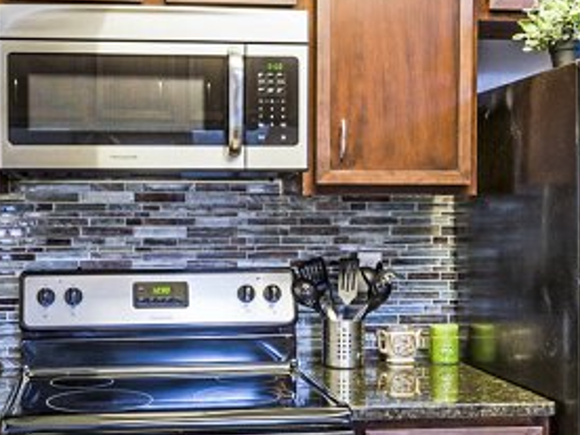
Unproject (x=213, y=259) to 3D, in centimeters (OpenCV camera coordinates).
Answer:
(-24, 13, 268)

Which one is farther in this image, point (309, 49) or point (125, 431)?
point (309, 49)

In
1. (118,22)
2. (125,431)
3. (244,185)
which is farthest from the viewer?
(244,185)

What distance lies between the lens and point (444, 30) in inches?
98.1

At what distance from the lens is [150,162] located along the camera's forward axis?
2265mm

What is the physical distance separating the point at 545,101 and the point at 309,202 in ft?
2.65

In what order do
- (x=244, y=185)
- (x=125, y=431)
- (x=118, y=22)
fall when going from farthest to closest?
(x=244, y=185) > (x=118, y=22) > (x=125, y=431)

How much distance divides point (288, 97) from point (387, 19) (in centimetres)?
38

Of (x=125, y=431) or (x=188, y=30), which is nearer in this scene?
(x=125, y=431)

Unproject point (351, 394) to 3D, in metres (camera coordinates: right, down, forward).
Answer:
(0.16, 0.45, 2.21)

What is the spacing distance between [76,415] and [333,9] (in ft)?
4.21

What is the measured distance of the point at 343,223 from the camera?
9.11 ft

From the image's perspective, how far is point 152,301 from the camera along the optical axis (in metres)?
2.55

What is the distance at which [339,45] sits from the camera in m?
2.44

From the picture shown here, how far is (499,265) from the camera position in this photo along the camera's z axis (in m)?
2.50

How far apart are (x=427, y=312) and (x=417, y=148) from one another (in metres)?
0.61

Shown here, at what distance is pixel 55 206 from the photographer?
260 cm

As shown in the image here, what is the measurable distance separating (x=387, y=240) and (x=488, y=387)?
651 mm

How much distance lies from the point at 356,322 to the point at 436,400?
0.51 metres

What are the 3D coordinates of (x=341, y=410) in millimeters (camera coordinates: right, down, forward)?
(121, 455, 2031)

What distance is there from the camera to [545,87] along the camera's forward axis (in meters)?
2.24

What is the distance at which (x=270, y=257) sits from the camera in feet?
8.93
